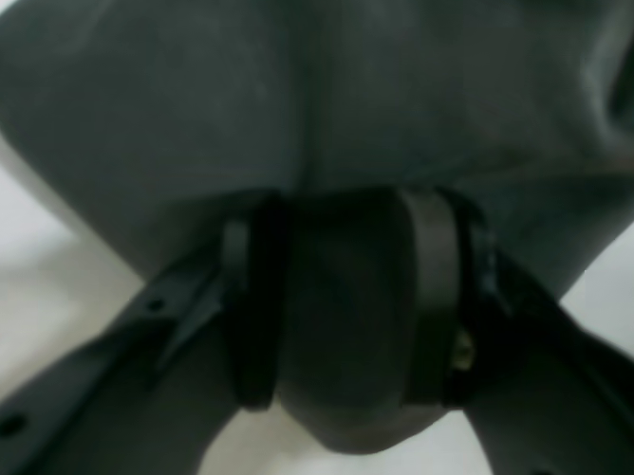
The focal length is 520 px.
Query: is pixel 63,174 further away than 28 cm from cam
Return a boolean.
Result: false
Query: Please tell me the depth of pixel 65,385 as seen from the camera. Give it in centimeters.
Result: approximately 6.7 cm
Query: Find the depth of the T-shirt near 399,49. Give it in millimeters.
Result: approximately 114 mm
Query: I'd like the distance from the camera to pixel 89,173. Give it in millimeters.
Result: approximately 112 mm
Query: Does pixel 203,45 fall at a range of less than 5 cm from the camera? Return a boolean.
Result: false
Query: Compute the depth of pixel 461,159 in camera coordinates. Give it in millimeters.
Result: approximately 118 mm
